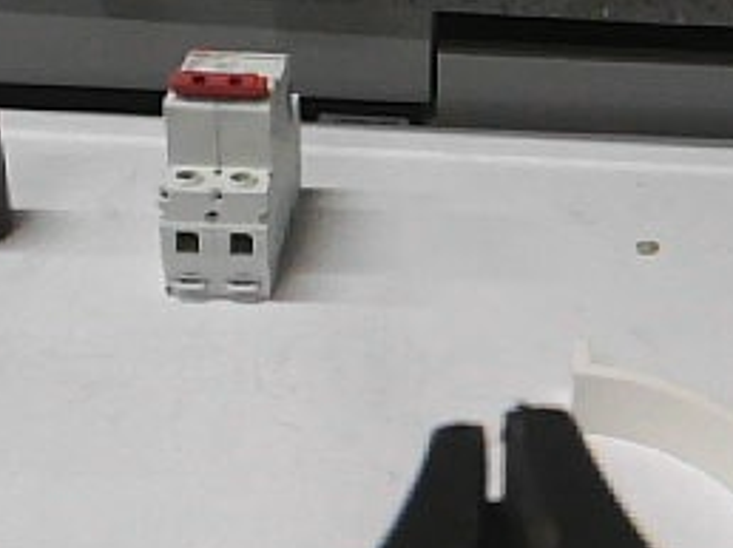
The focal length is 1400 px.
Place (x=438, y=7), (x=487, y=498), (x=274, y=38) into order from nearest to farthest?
(x=487, y=498), (x=438, y=7), (x=274, y=38)

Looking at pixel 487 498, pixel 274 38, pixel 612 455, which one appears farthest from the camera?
pixel 274 38

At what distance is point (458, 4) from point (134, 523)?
24.9 centimetres

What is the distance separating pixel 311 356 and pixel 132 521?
86 millimetres

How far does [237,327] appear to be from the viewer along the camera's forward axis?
466 mm

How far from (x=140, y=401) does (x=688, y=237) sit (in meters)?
0.210

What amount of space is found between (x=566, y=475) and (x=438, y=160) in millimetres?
467

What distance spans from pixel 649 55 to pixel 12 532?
1.050ft

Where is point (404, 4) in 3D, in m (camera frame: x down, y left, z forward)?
(-0.106, -0.015, 0.545)

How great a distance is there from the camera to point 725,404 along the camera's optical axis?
0.429m

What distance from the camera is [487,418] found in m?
0.425

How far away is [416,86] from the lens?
0.587 meters

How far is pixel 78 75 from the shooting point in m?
0.599

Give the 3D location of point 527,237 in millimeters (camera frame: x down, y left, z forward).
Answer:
(-13, -59, 515)

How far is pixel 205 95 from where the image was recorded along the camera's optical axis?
0.456 meters

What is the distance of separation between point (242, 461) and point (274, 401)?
1.10 inches

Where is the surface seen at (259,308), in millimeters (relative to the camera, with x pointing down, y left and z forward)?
(11, 35, 476)

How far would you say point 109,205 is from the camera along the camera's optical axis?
0.533 meters

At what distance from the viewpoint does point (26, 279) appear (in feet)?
1.612

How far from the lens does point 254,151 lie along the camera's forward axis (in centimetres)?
46.3

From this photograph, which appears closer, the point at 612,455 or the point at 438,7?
the point at 612,455

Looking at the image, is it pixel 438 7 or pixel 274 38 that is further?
pixel 274 38
